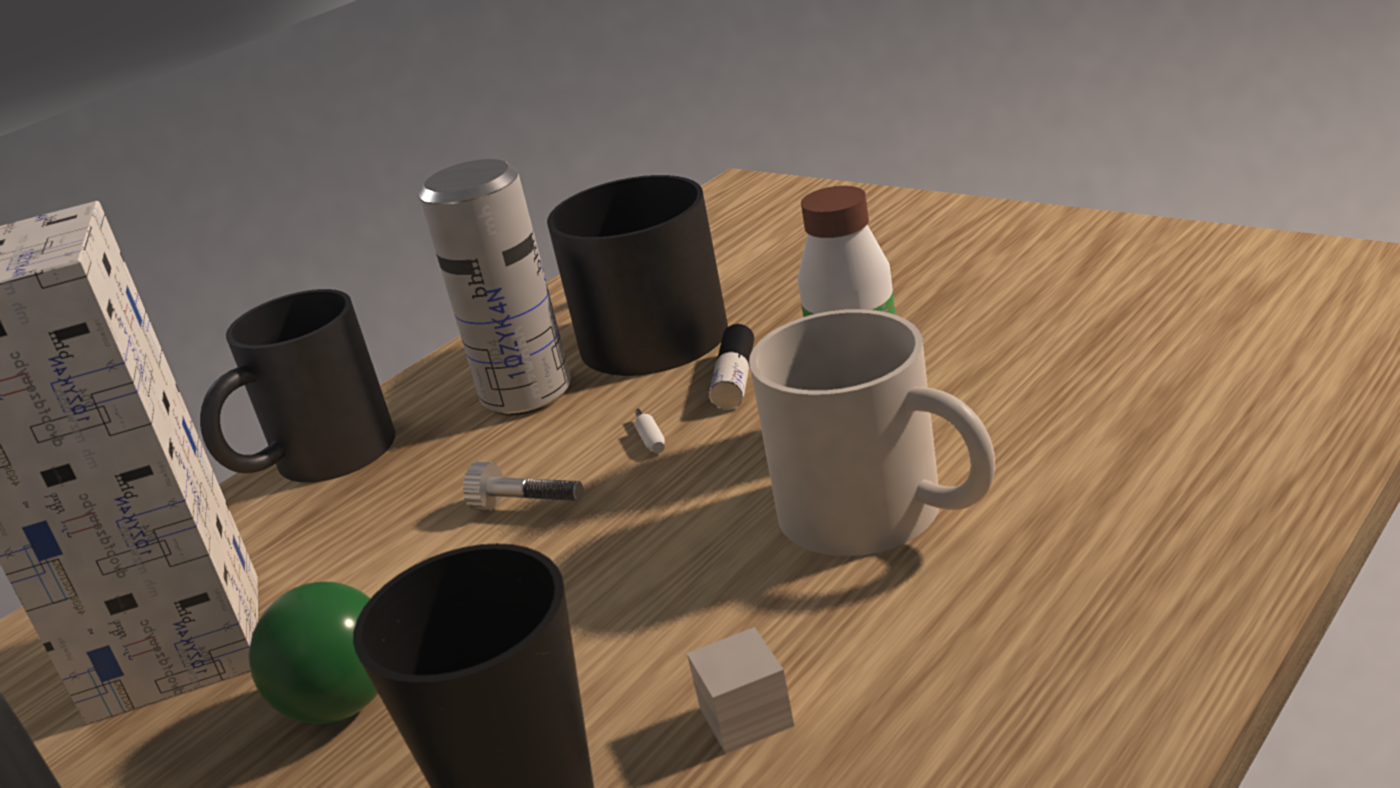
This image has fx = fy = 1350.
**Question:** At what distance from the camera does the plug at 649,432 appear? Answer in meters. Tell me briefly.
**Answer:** 0.691 m, roughly.

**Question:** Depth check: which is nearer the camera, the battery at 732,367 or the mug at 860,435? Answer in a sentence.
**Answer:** It looks like the mug is nearer.

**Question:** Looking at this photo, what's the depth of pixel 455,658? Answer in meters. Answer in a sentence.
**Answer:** It's roughly 0.477 m from the lens.

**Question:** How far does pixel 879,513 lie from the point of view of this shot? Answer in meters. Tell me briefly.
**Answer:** 0.577 m, roughly.

